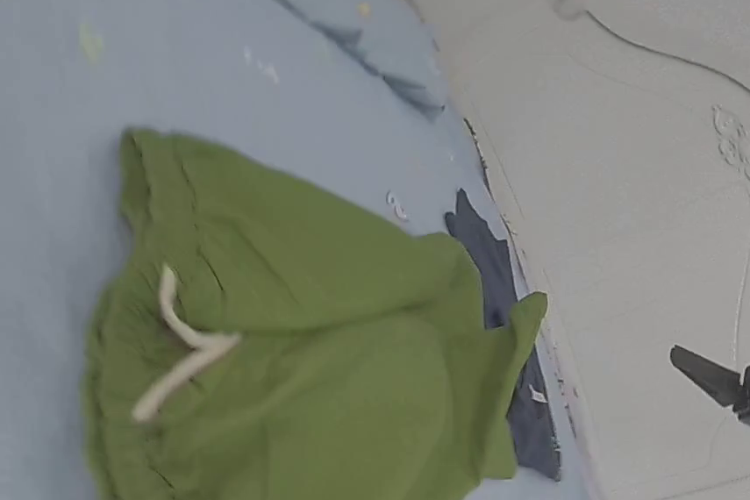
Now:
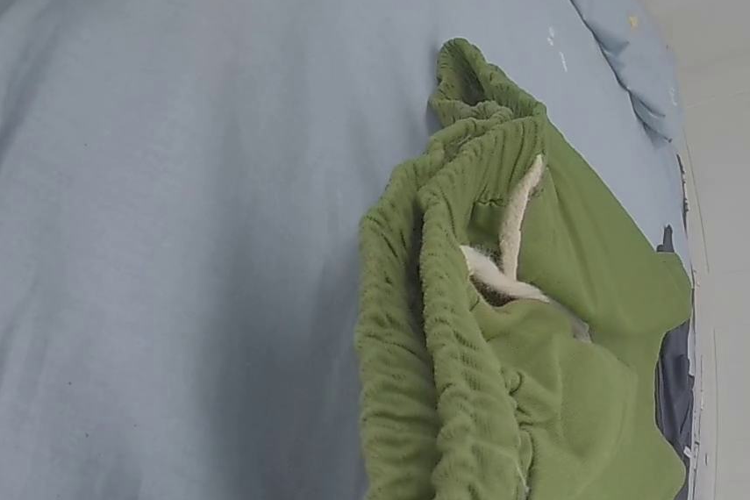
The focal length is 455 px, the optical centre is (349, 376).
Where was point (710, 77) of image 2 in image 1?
[483, 35]
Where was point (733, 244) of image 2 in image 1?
[540, 184]
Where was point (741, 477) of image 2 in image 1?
[614, 398]
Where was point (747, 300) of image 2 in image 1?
[567, 231]
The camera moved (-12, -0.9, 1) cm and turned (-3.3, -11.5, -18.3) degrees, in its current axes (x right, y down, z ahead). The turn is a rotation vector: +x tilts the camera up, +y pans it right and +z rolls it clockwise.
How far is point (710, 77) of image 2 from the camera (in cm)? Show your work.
Match in image 1: (483, 35)
Lens distortion: too large to triangulate
Depth by eye ~ 92.9 cm
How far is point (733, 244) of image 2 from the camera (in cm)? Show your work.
Match in image 1: (540, 184)
Lens distortion: too large to triangulate
Depth by eye ~ 82.6 cm
